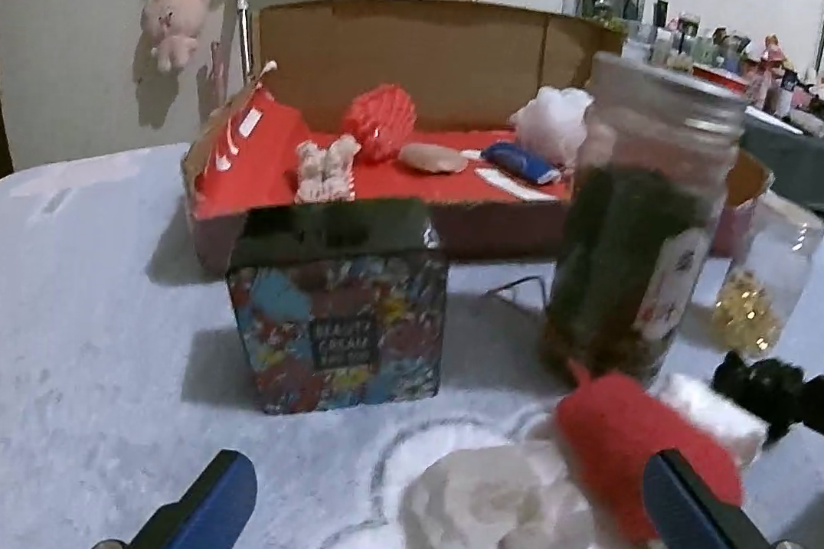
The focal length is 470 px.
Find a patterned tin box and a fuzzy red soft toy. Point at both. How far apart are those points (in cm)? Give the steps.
Patterned tin box: at (338, 290), depth ≈ 14.0 cm
Fuzzy red soft toy: at (609, 422), depth ≈ 14.1 cm
Difference in the image plane ≈ 9.4 cm
Depth difference = 14.1 - 14.0 = 0.1 cm
Distance = √(difference in the image plane² + depth difference²) = √(9.4² + 0.1²) = 9.4 cm
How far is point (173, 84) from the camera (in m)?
1.021
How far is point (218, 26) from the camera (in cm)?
96.1
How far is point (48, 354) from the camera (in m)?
0.168
